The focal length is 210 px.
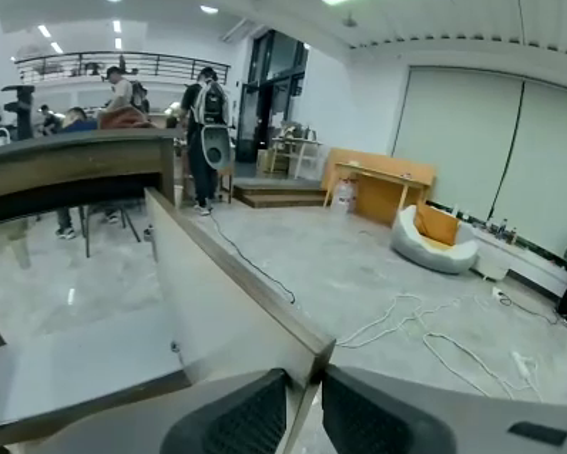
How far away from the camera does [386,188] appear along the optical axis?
3.057m

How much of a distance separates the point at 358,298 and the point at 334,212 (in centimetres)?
213.1

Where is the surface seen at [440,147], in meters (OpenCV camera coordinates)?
(2.253, -1.251, 2.671)

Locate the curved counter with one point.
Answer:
[10,177]

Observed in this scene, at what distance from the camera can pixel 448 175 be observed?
2.628 m

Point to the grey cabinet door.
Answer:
(214, 275)

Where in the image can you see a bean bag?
[415,244]

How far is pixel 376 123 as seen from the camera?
132.05 inches

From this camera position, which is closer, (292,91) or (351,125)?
(351,125)

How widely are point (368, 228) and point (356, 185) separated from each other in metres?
0.965

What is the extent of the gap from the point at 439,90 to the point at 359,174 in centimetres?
183.1

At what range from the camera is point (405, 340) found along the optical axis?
0.903 meters

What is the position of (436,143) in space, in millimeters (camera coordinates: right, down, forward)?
(2212, -1324, 2715)

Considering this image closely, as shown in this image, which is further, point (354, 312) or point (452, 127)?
point (452, 127)

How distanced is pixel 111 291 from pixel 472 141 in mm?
4079

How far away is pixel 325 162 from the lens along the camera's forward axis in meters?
4.161

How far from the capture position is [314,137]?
413.6cm

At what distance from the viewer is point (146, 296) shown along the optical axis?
1.017 meters

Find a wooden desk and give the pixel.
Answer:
[381,182]

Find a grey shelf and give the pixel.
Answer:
(69, 370)

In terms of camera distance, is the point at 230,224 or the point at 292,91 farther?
the point at 292,91

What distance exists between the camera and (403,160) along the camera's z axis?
292.1 cm
